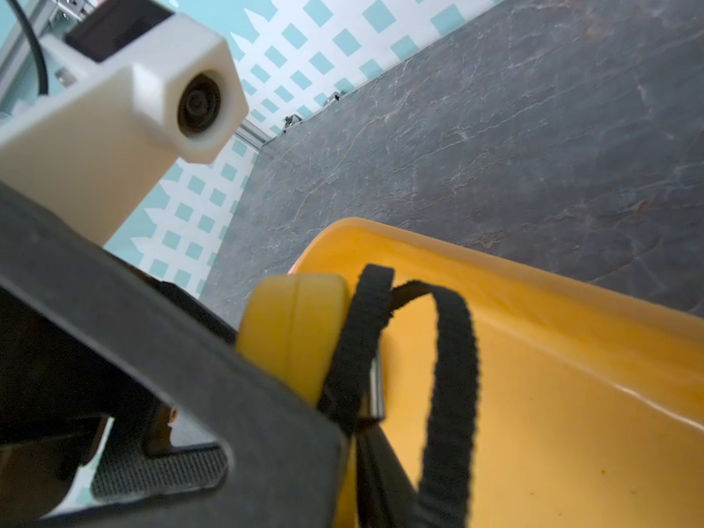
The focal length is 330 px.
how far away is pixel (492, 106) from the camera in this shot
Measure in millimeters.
261 millimeters.
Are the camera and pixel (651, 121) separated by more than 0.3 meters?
No.
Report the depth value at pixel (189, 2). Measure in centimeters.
45.6 centimeters.
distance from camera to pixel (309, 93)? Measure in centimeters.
55.6 centimeters.
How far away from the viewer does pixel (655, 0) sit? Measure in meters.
0.205 meters.
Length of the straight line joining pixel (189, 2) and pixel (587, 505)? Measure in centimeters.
63.5 centimeters.
